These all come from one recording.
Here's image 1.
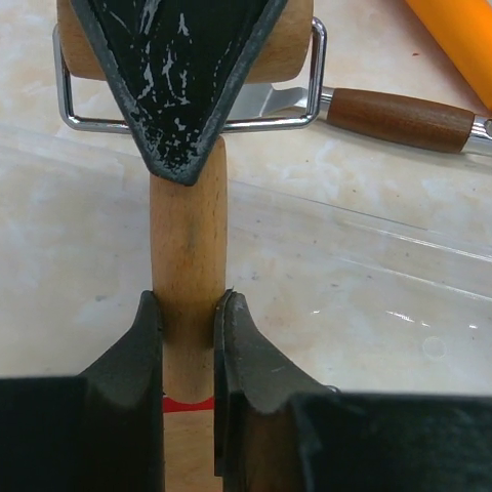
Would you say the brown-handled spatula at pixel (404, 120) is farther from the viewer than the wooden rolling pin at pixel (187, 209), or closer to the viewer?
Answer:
farther
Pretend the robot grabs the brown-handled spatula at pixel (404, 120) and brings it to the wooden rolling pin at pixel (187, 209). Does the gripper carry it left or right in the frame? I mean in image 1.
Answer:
left
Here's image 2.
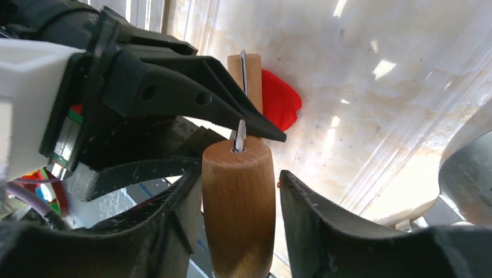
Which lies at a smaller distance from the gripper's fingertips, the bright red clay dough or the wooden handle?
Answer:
wooden handle
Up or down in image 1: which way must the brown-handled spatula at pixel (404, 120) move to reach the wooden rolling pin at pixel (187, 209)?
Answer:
down
